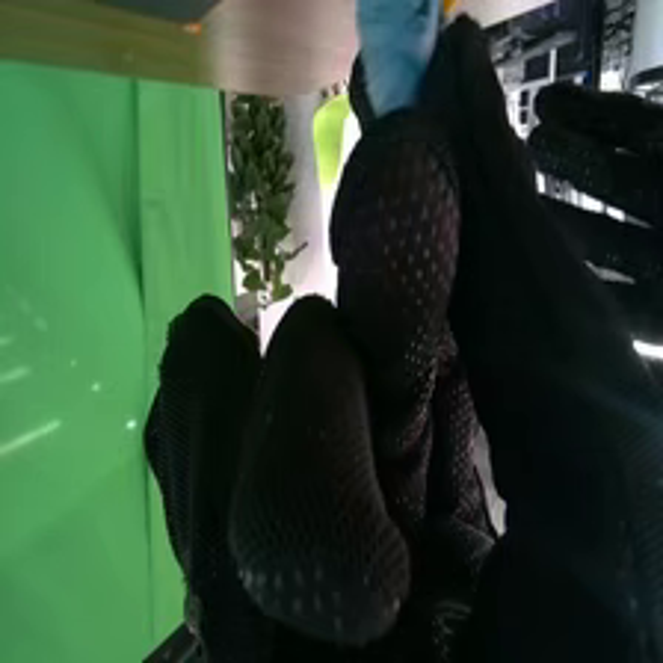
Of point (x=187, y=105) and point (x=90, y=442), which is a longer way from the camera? Point (x=187, y=105)
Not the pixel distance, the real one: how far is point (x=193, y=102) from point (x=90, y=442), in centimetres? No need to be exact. 74 cm
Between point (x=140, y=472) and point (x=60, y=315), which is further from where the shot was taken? Point (x=140, y=472)
